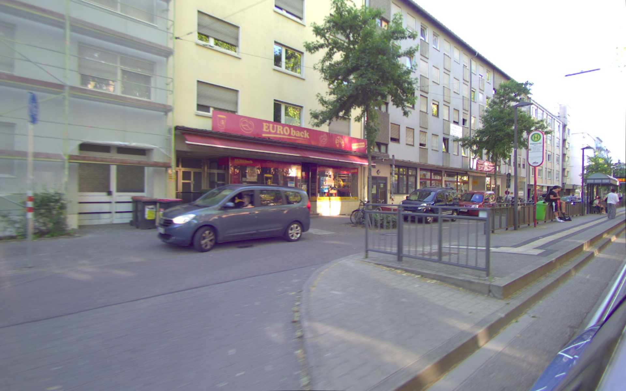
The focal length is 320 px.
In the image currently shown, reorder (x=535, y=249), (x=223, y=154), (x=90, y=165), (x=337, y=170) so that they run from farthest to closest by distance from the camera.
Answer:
(x=337, y=170)
(x=223, y=154)
(x=90, y=165)
(x=535, y=249)

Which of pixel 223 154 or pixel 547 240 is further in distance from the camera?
pixel 223 154

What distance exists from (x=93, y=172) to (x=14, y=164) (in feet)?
7.23

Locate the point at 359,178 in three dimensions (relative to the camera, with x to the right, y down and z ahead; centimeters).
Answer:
(318, -83, 2035)

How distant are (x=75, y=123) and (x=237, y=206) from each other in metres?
5.92

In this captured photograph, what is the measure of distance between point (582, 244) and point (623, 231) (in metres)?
7.53

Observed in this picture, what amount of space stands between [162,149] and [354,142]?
1070cm

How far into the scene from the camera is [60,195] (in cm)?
931

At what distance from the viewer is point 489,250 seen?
277 inches

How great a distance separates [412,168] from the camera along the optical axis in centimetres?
2506

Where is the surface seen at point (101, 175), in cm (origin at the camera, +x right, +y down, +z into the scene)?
(-748, -56, 1169)

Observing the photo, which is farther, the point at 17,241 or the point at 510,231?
the point at 510,231

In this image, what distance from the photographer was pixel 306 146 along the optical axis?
1634 cm

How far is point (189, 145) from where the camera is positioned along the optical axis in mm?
11710

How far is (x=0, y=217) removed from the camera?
9220 mm

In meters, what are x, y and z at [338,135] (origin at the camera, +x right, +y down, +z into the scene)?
(1.64, -3.00, 17.90)

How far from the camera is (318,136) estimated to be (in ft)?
55.4

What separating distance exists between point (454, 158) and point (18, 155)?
29.4 meters

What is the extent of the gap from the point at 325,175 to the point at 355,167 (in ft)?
9.83

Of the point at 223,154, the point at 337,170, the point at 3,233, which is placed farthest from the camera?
the point at 337,170

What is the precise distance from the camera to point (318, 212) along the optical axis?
58.7 feet

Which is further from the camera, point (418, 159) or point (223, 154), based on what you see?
point (418, 159)

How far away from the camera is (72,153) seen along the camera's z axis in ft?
34.3
